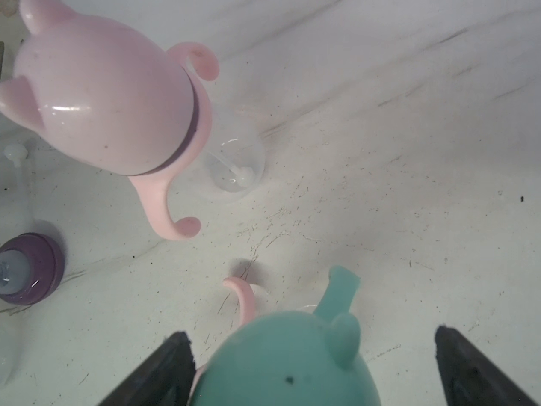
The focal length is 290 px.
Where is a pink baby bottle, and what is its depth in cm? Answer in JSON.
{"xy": [109, 96], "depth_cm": 11.9}
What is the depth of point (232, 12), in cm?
32.4
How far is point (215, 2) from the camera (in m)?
0.33
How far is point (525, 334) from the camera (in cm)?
23.2
